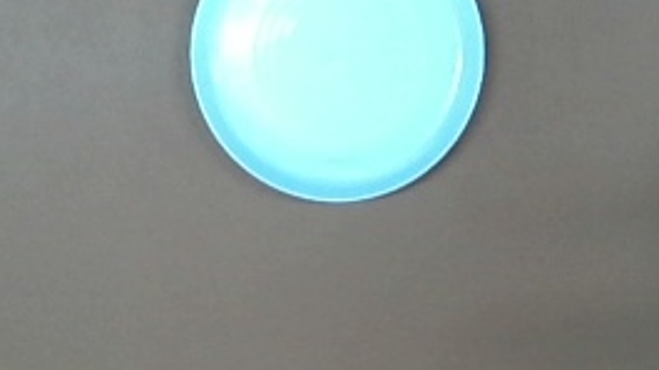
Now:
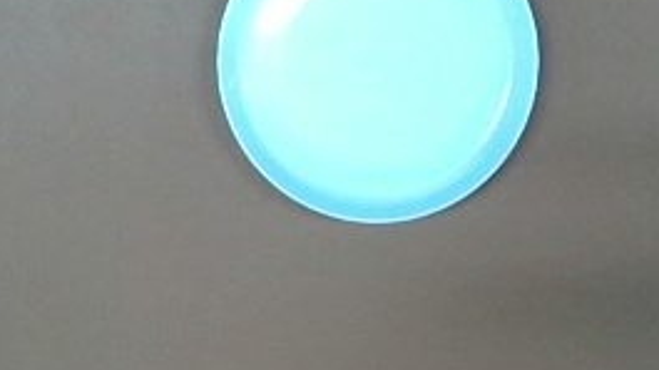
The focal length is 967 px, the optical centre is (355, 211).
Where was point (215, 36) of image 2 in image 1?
[187, 36]
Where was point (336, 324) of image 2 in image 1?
[312, 299]
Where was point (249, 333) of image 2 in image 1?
[232, 312]
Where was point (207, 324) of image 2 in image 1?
[192, 304]
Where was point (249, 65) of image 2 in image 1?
[221, 62]
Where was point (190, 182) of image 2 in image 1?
[171, 173]
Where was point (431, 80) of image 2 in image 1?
[388, 68]
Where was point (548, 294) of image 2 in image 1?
[507, 262]
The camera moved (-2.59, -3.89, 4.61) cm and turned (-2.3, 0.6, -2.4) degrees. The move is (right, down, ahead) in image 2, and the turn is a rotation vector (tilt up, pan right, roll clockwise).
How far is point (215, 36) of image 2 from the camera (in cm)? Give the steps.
Match in image 1: (187, 36)
Lens distortion: small
With the camera's turn undone = (187, 36) rotated by (2.3, -0.6, 2.4) degrees = (183, -12)
Shift in y = -12 - 36 = -48 px
Pixels from centre = -12 - 211 = -223 px
Depth = (focal length * move down - pixels from centre * move ahead) / shift = (967 * (-3.89) - (-223) * 4.61) / (-48) = (-3761.63 - (-1028.03)) / (-48) = -2733.6 / (-48) = 56.9 cm
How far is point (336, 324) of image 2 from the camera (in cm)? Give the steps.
Match in image 1: (312, 299)
Lens distortion: small
With the camera's turn undone = (312, 299) rotated by (2.3, -0.6, 2.4) degrees = (299, 258)
Shift in y = 258 - 324 = -66 px
Pixels from centre = 258 - 211 = 47 px
Depth = (focal length * move down - pixels from centre * move ahead) / shift = (967 * (-3.89) - 47 * 4.61) / (-66) = (-3761.63 - 216.67) / (-66) = -3978.3 / (-66) = 60.3 cm
